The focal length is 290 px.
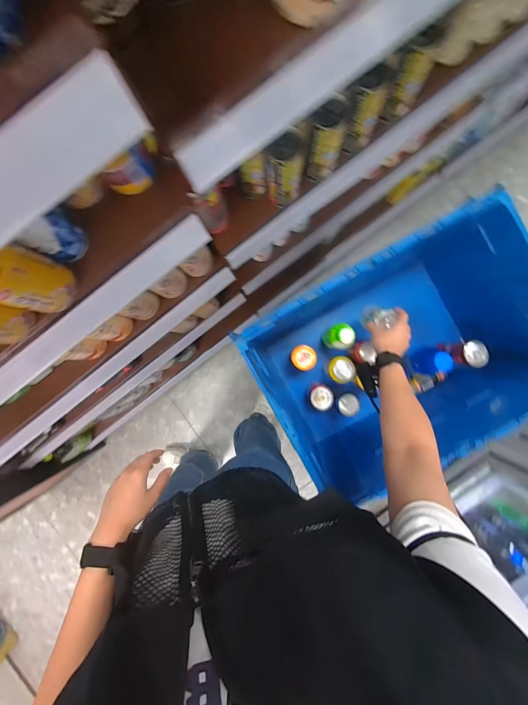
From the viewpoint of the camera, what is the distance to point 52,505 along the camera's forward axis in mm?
1320

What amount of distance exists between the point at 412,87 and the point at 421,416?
1.730 feet

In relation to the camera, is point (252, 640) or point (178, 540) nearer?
point (252, 640)

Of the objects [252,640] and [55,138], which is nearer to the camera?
[55,138]

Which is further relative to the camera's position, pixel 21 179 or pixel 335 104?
pixel 335 104

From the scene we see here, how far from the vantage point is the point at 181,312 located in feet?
2.042

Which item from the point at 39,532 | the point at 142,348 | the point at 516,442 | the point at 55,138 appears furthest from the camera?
the point at 39,532

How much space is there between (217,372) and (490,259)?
1.011 m

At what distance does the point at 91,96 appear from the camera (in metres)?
0.169

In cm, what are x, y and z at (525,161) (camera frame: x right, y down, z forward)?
(107.0, -77.8, 119.4)

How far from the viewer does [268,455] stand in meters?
0.636

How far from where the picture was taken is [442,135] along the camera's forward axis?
834mm

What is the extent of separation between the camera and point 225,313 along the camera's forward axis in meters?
0.902

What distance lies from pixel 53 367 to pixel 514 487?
1.426 m

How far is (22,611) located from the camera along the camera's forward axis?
1.370m

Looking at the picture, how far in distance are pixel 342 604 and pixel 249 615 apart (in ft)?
0.234

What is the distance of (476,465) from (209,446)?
106.5cm

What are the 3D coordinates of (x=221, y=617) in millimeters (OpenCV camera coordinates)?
(-33, 205, 226)

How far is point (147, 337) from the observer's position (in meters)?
0.625

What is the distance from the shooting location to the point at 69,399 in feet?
2.104

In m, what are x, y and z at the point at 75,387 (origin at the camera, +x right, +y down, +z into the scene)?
(-0.404, 0.075, 0.628)

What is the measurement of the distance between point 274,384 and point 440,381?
0.447m

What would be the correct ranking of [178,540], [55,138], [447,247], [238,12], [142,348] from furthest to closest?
[447,247] → [142,348] → [178,540] → [238,12] → [55,138]
